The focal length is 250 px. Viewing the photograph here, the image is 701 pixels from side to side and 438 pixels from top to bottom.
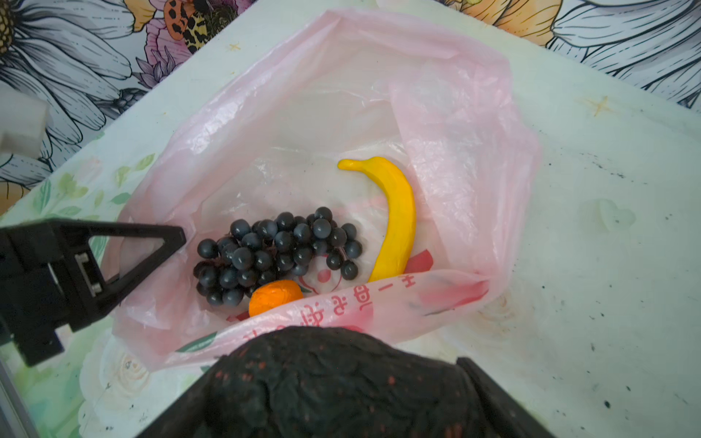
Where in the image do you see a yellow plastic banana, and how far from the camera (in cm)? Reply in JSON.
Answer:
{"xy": [398, 212], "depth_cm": 24.8}

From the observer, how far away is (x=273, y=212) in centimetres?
29.5

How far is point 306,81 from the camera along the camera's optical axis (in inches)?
7.51

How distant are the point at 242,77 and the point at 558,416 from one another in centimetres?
35.8

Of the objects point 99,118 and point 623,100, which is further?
point 99,118

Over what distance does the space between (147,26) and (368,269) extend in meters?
0.50

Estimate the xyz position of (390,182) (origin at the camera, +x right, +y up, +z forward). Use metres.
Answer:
(0.050, 0.050, 0.265)

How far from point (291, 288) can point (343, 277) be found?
0.199ft

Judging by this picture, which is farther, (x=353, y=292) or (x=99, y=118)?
(x=99, y=118)

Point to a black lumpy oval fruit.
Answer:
(333, 371)

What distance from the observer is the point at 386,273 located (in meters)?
0.23

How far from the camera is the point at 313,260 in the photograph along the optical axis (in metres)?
0.27

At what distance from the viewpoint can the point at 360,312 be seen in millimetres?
187

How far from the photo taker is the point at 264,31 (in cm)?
39.9

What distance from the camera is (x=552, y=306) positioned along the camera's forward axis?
234 mm

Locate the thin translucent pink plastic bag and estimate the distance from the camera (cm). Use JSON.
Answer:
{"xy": [455, 114], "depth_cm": 20.3}

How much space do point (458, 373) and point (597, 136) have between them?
0.37 meters

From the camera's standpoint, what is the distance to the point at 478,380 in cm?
7.8

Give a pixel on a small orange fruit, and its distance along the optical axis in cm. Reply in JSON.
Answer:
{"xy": [274, 296], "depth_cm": 21.2}

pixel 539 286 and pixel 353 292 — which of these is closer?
pixel 353 292

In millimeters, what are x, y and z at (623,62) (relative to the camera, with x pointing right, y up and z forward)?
(344, 195, 303)
